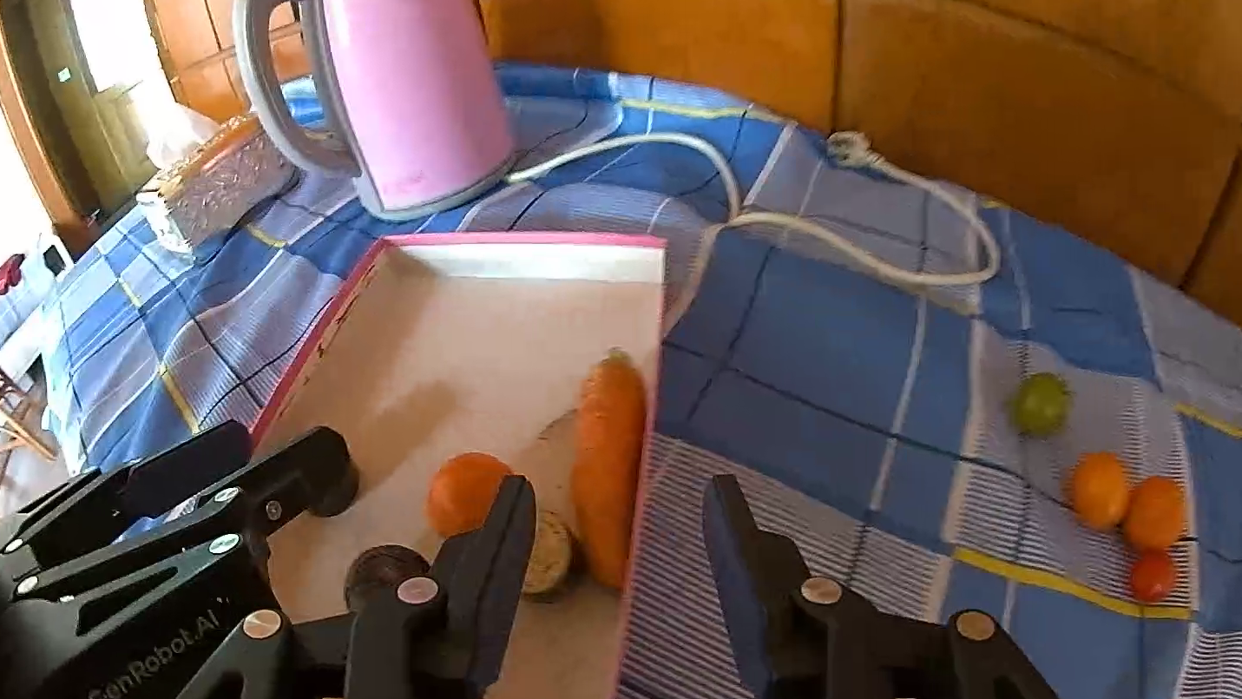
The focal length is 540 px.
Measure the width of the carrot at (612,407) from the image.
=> It's about 25 mm across.
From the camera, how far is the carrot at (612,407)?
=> It's 217 mm away.
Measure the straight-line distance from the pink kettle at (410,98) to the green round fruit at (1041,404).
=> They're about 432 mm apart.
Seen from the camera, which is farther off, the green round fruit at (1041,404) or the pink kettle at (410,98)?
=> My answer is the pink kettle.
